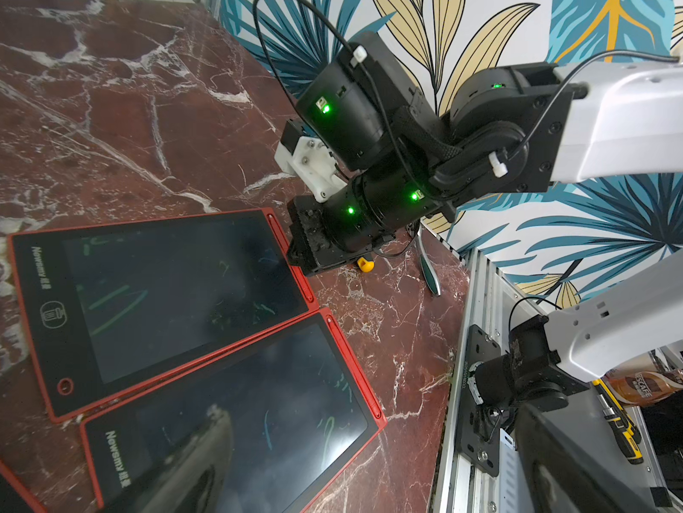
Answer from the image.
I need to know whether the writing tablet near (x=139, y=298) is less than 20 cm from the hand's fingertips. (yes/no)
No.

